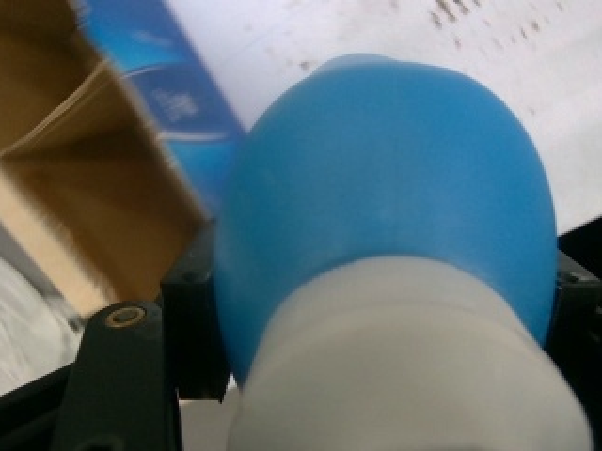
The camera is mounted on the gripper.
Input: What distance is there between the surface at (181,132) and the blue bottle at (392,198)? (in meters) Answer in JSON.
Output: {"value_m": 0.209}
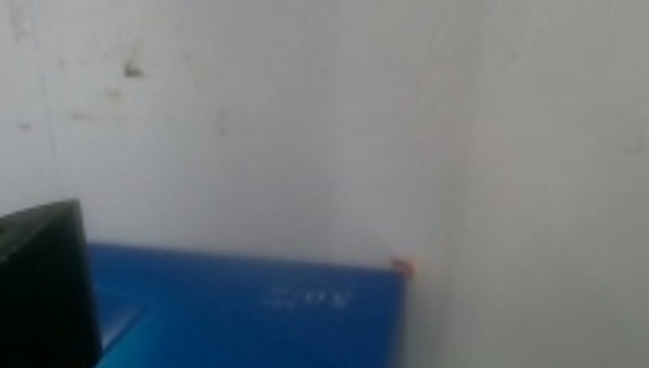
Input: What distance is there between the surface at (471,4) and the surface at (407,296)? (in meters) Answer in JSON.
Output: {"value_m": 0.120}
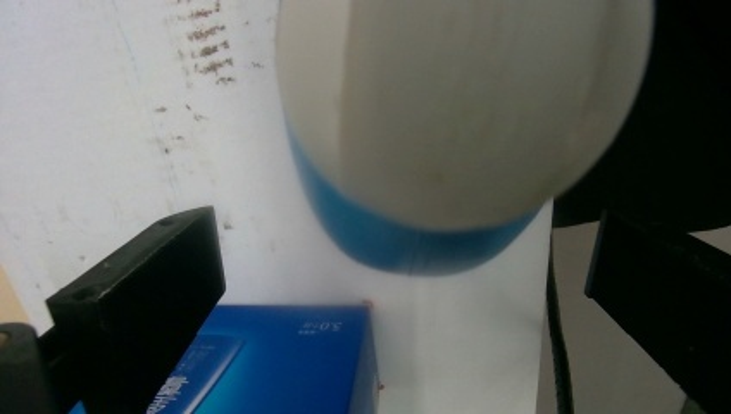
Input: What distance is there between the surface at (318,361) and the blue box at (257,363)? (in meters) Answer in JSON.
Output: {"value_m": 0.043}
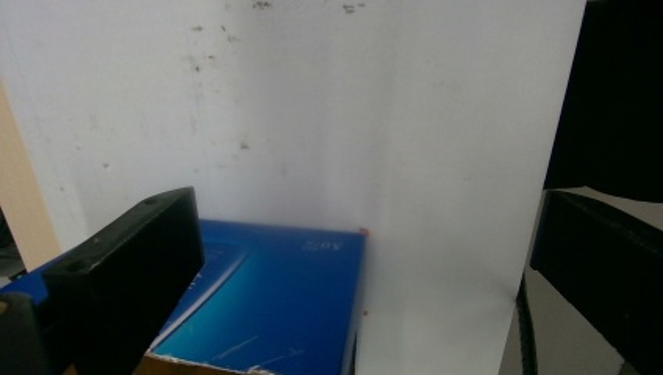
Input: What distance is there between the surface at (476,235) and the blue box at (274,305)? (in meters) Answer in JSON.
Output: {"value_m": 0.184}
